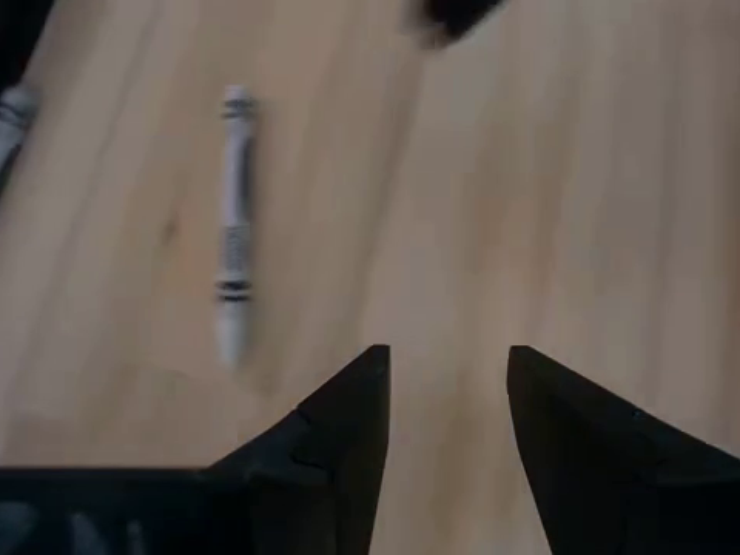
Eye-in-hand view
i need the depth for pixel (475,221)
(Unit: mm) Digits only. 161
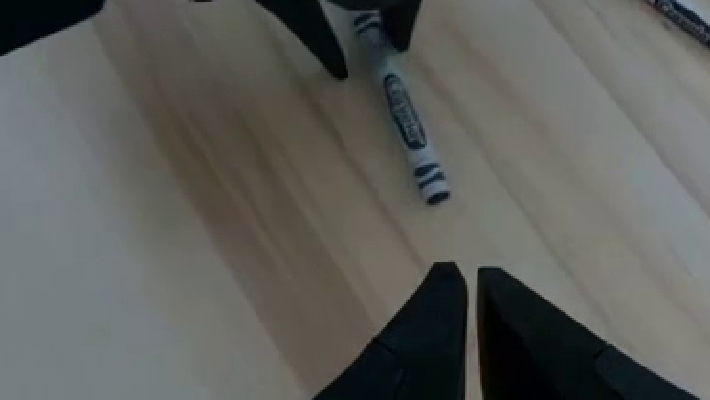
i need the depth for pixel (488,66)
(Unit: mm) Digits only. 219
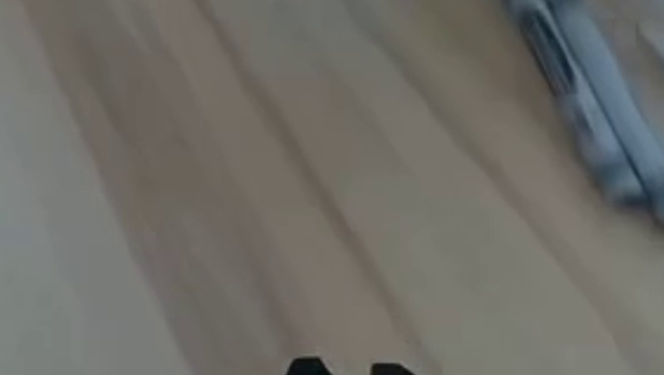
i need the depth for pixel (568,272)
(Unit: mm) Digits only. 181
